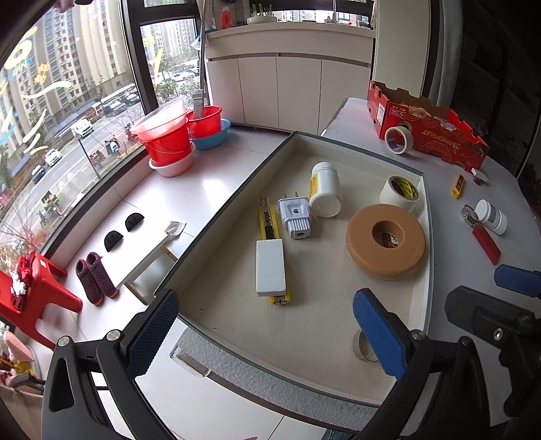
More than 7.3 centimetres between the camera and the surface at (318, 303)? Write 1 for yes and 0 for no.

1

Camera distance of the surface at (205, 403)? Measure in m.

0.484 metres

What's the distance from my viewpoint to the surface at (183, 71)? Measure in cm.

113.9 centimetres

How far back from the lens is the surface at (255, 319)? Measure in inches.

6.3 inches

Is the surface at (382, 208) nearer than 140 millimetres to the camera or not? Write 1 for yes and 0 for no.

0

